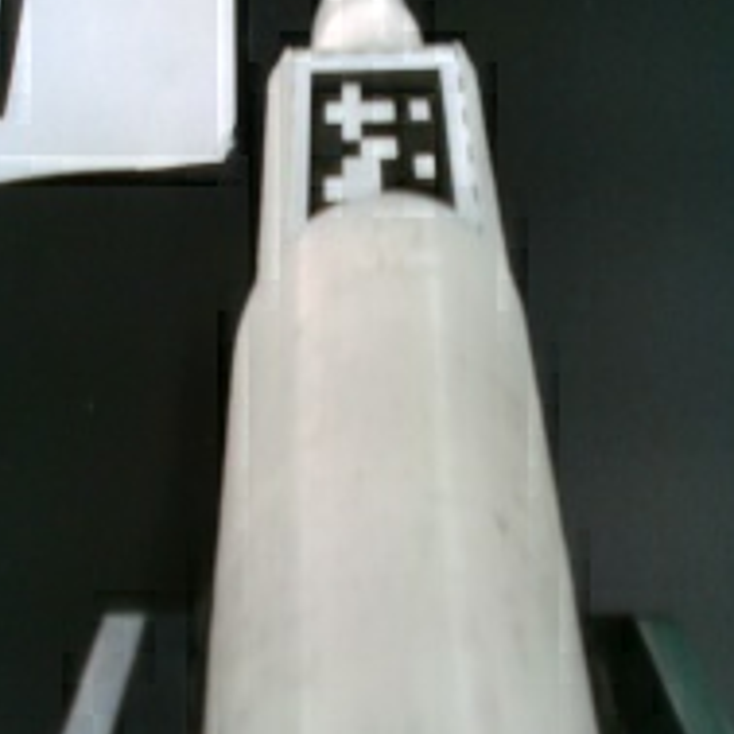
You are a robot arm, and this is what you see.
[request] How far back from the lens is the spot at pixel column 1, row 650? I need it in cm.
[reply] Approximately 9.6 cm.
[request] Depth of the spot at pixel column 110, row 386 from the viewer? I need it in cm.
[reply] Its depth is about 11.1 cm.
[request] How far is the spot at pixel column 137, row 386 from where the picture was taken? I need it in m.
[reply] About 0.111 m.
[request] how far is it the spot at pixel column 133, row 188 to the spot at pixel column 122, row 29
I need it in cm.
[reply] Straight line: 2.7 cm.
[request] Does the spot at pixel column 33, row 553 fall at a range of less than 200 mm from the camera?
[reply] Yes
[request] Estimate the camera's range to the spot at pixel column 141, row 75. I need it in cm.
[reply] Its depth is about 13.3 cm.
